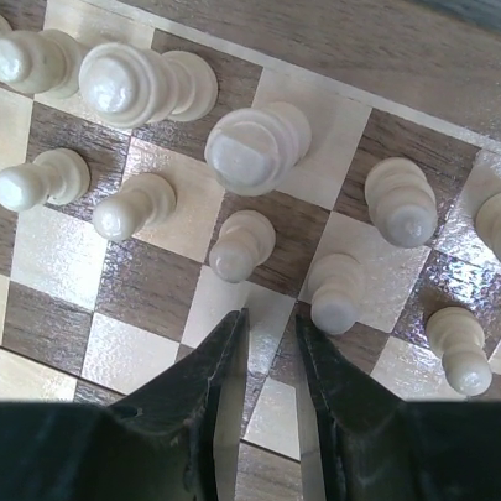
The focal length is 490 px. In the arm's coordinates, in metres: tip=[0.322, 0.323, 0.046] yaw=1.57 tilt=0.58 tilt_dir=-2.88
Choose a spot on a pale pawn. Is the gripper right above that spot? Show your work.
Pale pawn: at (244, 245)
Where the gripper would land: (270, 323)
Offset right in the image ≈ -0.003 m
Offset up in the image ≈ 0.030 m
Image right, in the arm's axes = (cos(yaw), sin(yaw)) = (cos(1.57), sin(1.57)) = (0.001, 1.000)
Image up, in the arm's axes = (-sin(yaw), cos(yaw)) = (-1.000, 0.001)
Move = offset right * image right + offset up * image up = -0.003 * (0.001, 1.000) + 0.030 * (-1.000, 0.001) = (-0.030, -0.003) m
Goal = tip + move = (0.322, 0.323) + (-0.030, -0.003) = (0.292, 0.320) m
Length of the move = sqrt((-0.030)^2 + (-0.003)^2) = 0.030 m
Lined up (within 0.02 m)? 0.030 >= 0.02, so no
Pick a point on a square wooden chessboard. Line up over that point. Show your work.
Square wooden chessboard: at (5, 306)
Where the gripper would land: (270, 323)
Offset right in the image ≈ -0.092 m
Offset up in the image ≈ -0.001 m
Image right, in the arm's axes = (cos(yaw), sin(yaw)) = (cos(1.57), sin(1.57)) = (0.001, 1.000)
Image up, in the arm's axes = (-sin(yaw), cos(yaw)) = (-1.000, 0.001)
Move = offset right * image right + offset up * image up = -0.092 * (0.001, 1.000) + (-0.001) * (-1.000, 0.001) = (0.001, -0.092) m
Goal = tip + move = (0.322, 0.323) + (0.001, -0.092) = (0.323, 0.231) m
Length of the move = sqrt(0.001^2 + (-0.092)^2) = 0.092 m
Lined up before the move (within 0.02 m)? 0.092 >= 0.02, so no
